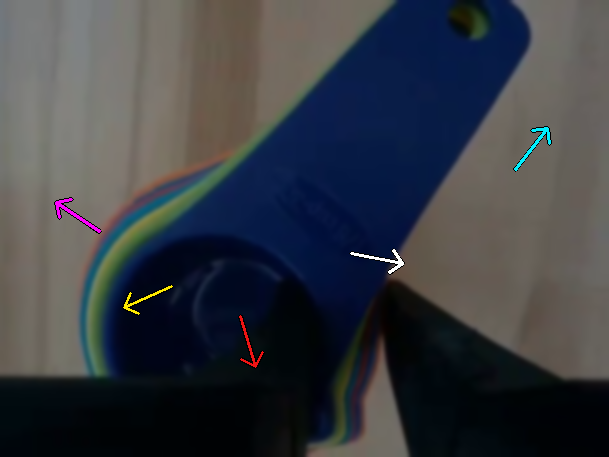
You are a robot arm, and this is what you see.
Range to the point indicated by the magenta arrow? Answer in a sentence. The point indicated by the magenta arrow sits 0.172 meters from the camera.
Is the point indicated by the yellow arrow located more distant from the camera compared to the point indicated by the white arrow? no
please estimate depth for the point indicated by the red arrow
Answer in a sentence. Looking through the camera, the point indicated by the red arrow is about 0.062 meters away.
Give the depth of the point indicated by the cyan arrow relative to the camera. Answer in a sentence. The camera depth at the point indicated by the cyan arrow is 0.137 meters.
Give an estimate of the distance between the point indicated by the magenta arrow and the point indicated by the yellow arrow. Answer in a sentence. Measured point to point, the point indicated by the magenta arrow and the point indicated by the yellow arrow are 0.107 meters apart.
